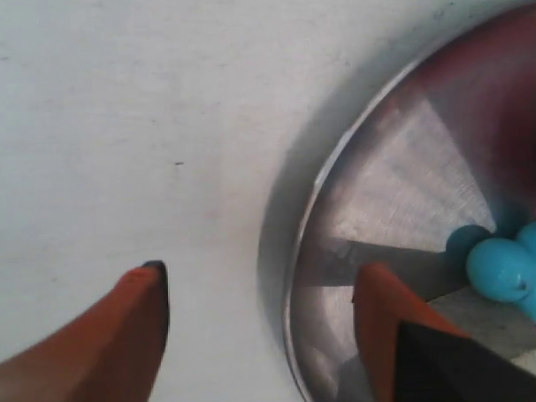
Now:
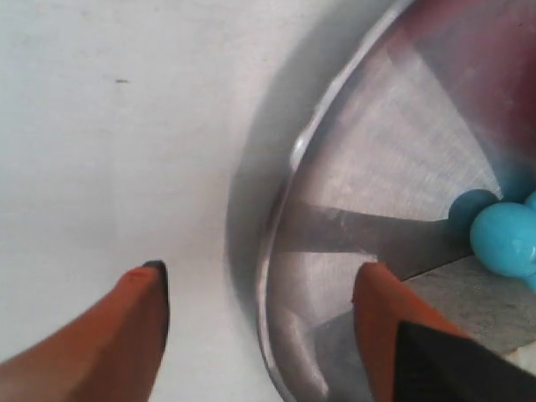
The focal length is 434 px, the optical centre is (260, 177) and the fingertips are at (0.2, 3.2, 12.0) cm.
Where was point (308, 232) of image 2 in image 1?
[324, 265]
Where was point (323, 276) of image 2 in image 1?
[340, 310]
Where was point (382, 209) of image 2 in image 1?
[389, 241]
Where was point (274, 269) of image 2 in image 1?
[297, 303]
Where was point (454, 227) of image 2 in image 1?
[451, 259]
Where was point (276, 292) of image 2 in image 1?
[301, 327]
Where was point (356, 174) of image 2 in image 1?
[366, 209]
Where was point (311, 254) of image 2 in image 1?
[328, 287]
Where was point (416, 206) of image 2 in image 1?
[418, 237]
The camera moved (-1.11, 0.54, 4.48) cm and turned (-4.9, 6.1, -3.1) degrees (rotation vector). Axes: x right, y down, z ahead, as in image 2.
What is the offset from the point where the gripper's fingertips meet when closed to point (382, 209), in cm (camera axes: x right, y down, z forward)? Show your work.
Match in image 1: (389, 241)
Lens distortion: small
Without the rotation = (389, 241) rotated by (4.9, -6.1, 3.1) degrees = (337, 208)
Disparity in x = 337 - 382 = -45 px
Pixels from centre = 337 - 260 = 77 px
Depth = (focal length × move right - pixels from centre × move ahead) / disparity = (434 × (-1.11) - 77 × 4.48) / (-45) = (-481.74 - 344.96) / (-45) = -826.7 / (-45) = 18.4 cm
Right of the camera = (x - centre x) × depth / focal length = (382 - 260) × 18.4 / 434 = 5.2 cm
Down from the camera = (y - centre y) × depth / focal length = (209 - 177) × 18.4 / 434 = 1.4 cm
From the fingertips = (right, down, depth) - fingertips = (5.2, 1.4, 18.4) - (0.2, 3.2, 12.0) = (5.0, -1.8, 6.4) cm
Between the fingers? no
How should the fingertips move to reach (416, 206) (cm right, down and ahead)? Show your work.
Match in image 1: (418, 237)
Lens distortion: small
Without the rotation = (418, 237) rotated by (4.9, -6.1, 3.1) degrees = (364, 205)
Disparity in x = 364 - 416 = -52 px
Pixels from centre = 364 - 260 = 104 px
Depth = (focal length × move right - pixels from centre × move ahead) / disparity = (434 × (-1.11) - 104 × 4.48) / (-52) = (-481.74 - 465.92) / (-52) = -947.66 / (-52) = 18.2 cm
Right of the camera = (x - centre x) × depth / focal length = (416 - 260) × 18.2 / 434 = 6.5 cm
Down from the camera = (y - centre y) × depth / focal length = (206 - 177) × 18.2 / 434 = 1.2 cm
From the fingertips = (right, down, depth) - fingertips = (6.5, 1.2, 18.2) - (0.2, 3.2, 12.0) = (6.3, -2.0, 6.2) cm
Between the fingers? no
